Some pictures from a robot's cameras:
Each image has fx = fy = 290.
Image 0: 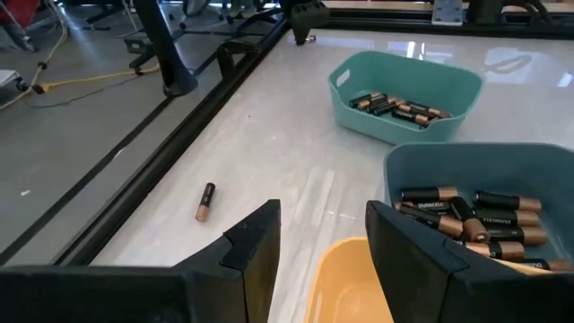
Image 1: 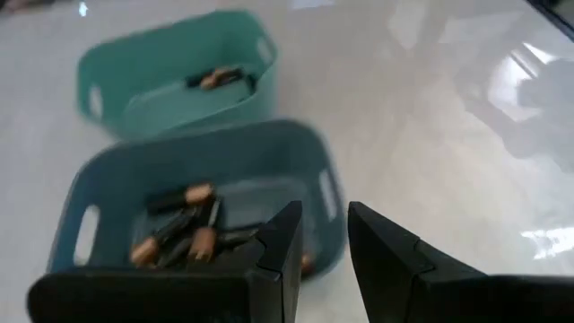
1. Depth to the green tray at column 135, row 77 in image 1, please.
Approximately 278 millimetres
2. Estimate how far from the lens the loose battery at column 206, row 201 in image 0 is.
Approximately 297 millimetres
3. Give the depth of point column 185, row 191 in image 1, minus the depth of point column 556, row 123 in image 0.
-120 millimetres
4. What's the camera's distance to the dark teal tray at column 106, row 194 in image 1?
Approximately 192 millimetres
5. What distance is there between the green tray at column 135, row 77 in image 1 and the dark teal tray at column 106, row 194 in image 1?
Approximately 138 millimetres
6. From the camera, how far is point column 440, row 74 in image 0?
Approximately 365 millimetres
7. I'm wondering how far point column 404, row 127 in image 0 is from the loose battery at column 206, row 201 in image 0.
Approximately 221 millimetres
